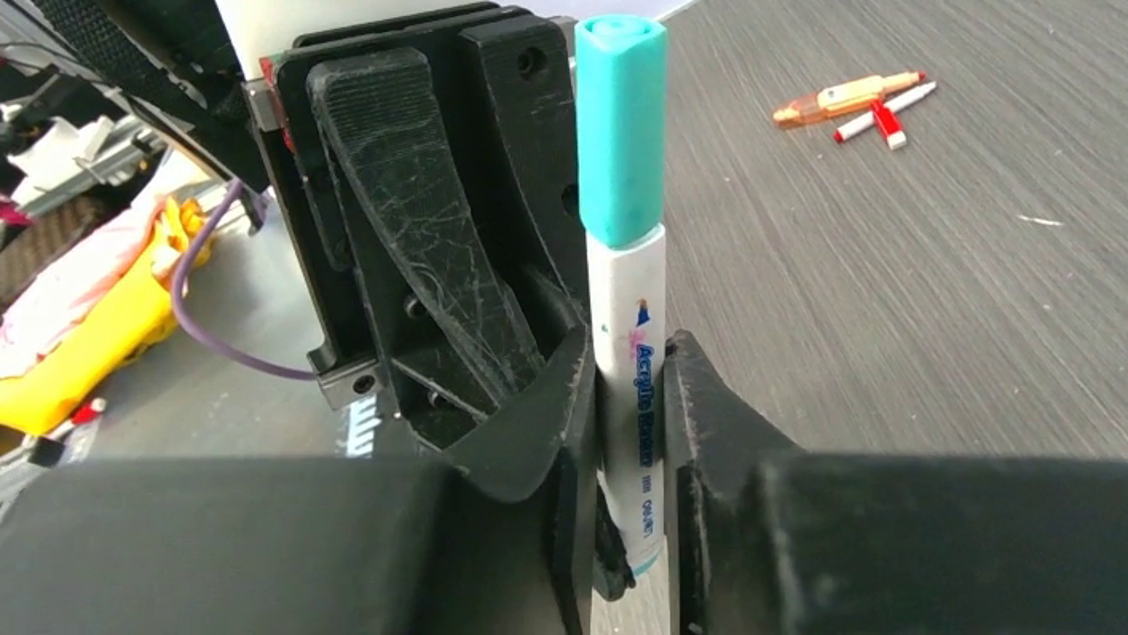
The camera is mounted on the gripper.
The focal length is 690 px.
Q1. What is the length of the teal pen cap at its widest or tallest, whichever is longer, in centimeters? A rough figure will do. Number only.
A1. 3

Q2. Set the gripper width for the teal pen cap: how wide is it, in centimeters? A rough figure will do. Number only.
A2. 1

